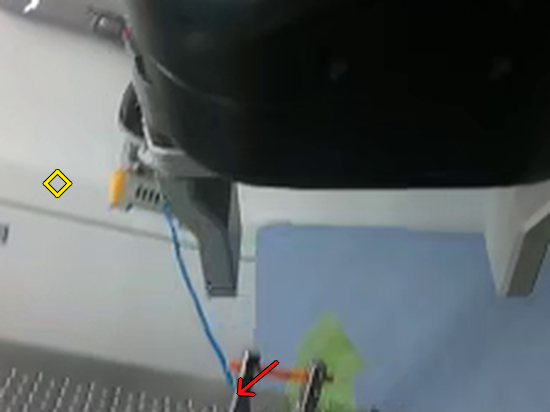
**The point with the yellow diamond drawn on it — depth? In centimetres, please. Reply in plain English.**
The depth is 123.3 cm.

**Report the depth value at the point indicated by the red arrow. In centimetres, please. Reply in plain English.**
About 25.5 cm.

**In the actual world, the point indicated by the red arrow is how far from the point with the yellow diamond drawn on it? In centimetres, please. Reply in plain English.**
Roughly 104.0 cm.

